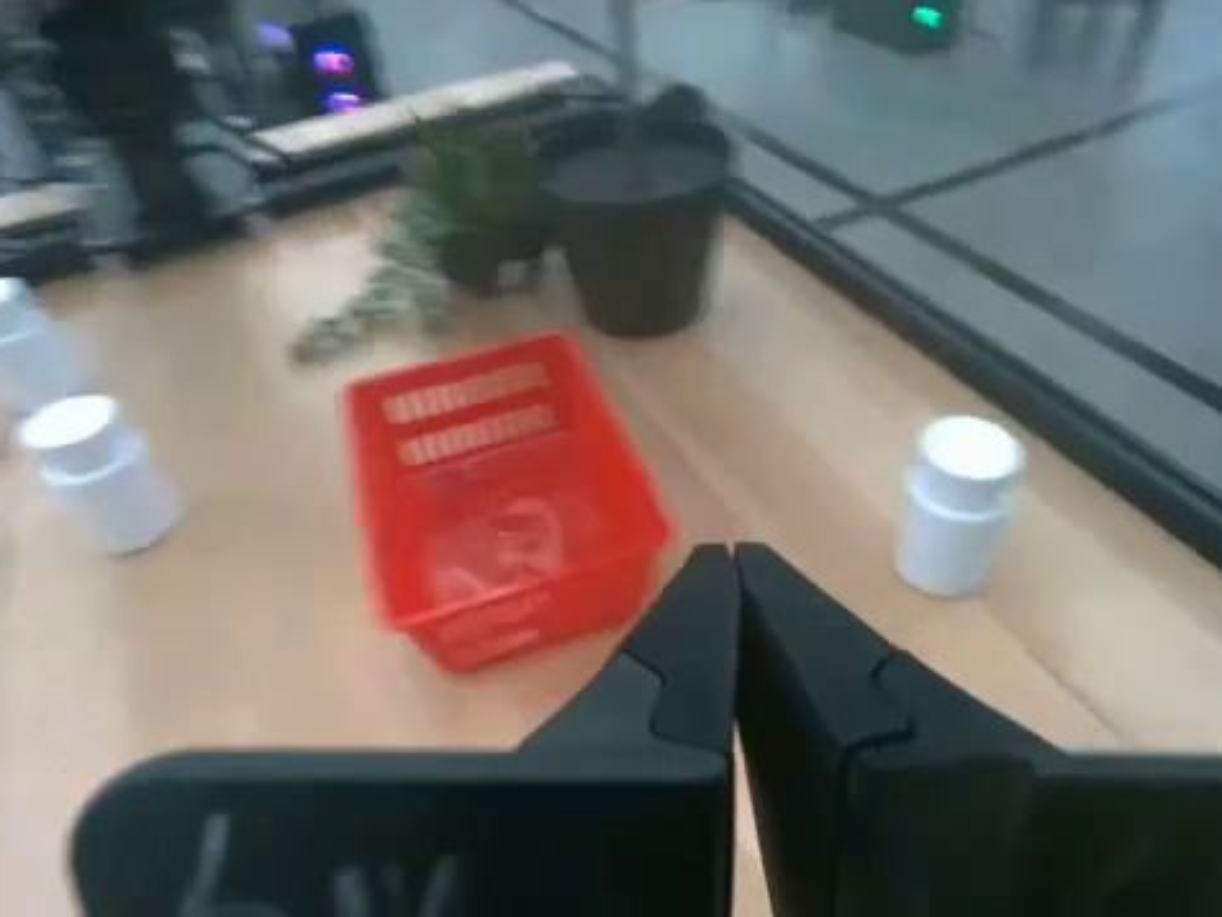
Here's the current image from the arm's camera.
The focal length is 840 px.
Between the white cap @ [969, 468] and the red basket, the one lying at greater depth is the red basket.
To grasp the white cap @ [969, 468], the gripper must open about 36 mm.
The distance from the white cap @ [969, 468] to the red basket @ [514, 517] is 206 mm.
